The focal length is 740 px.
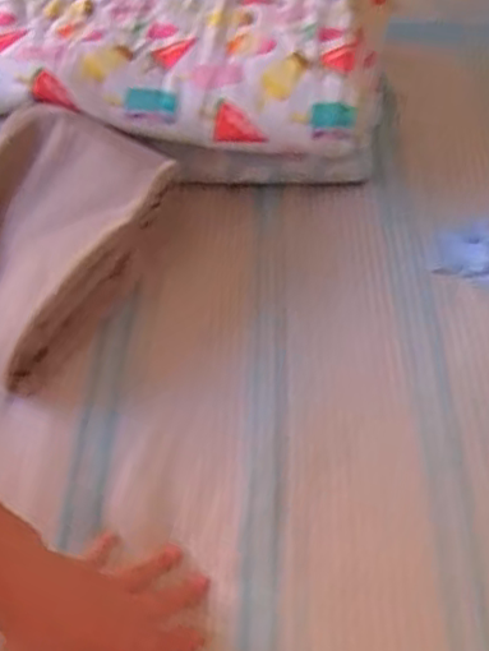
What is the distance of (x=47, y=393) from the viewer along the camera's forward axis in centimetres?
70.0

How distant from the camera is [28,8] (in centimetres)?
90.5

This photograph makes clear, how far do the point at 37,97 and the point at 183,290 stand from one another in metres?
0.273

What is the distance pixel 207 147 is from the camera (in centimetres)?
82.5

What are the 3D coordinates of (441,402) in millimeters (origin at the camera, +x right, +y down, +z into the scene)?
(179, 70, 703)

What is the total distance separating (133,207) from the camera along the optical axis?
2.481 ft

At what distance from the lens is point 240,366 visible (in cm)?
73.9

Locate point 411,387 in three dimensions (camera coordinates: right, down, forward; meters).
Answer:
(0.155, 0.057, 0.714)

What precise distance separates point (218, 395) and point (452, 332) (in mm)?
240

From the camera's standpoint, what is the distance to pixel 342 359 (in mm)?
738

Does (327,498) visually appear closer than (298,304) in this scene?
Yes

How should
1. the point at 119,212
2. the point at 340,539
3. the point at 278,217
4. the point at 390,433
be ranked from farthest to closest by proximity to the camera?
the point at 278,217
the point at 119,212
the point at 390,433
the point at 340,539

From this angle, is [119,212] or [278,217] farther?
[278,217]

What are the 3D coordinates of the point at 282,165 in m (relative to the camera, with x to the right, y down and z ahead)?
(0.044, -0.186, 0.858)

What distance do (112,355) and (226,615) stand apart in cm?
28.1

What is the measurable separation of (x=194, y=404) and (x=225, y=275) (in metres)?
0.167

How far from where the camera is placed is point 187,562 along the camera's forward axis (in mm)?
614

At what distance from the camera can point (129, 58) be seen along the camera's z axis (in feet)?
2.725

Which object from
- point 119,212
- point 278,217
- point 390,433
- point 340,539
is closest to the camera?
point 340,539

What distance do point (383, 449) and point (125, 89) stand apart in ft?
1.544

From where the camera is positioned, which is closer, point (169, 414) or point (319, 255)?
point (169, 414)

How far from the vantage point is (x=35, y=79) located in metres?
0.802

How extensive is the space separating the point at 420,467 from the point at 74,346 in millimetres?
350
